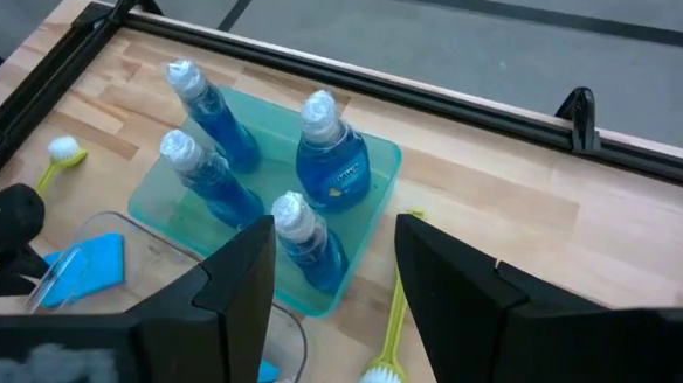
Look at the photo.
Suppose you drive the end effector forward by 0.5 meters. Would you still come up short of the blue sponge at (92, 272)?
Nope.
Along the gripper's own up/down axis, how far is the blue sponge at (92, 272) from the gripper's pointing line in meters?
Down 0.216 meters.
What's the sideways correction so the jaws line up with the blue sponge at (92, 272) in meters?
Left 0.268 meters.
